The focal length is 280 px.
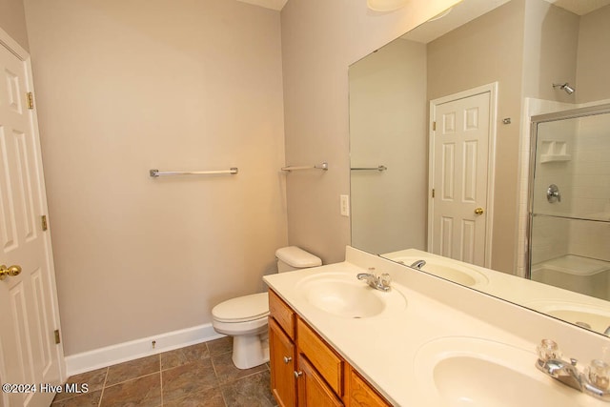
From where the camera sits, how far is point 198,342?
7.66 ft

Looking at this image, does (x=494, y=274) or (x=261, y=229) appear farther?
(x=261, y=229)

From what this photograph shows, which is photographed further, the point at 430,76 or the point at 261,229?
the point at 261,229

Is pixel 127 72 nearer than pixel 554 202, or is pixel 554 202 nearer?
pixel 554 202

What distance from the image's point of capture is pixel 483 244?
1057 millimetres

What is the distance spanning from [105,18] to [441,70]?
2.18 metres

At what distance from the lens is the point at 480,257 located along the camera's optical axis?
106cm

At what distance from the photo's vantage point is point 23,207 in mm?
1568

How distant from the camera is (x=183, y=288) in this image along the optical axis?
228 centimetres

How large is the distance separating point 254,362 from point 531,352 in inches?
68.7

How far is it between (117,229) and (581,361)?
2472 mm

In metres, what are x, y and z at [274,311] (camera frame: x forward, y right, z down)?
(1.49, -0.16, 0.57)

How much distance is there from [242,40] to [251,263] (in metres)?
1.88

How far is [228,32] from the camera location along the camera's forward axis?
228cm

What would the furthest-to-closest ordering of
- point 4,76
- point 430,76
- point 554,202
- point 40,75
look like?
1. point 40,75
2. point 4,76
3. point 430,76
4. point 554,202

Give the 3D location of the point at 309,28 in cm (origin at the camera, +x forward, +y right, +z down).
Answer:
(199, 3, -123)

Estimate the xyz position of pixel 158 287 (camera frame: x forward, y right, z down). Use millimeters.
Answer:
(2209, -1137, 652)

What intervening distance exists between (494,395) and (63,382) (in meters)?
2.51

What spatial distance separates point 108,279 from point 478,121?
2.45 metres

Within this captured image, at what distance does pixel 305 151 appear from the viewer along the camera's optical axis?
7.15ft

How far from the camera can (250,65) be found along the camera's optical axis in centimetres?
238

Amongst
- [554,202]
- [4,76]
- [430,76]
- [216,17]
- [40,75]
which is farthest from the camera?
[216,17]

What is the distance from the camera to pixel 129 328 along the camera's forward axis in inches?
84.3
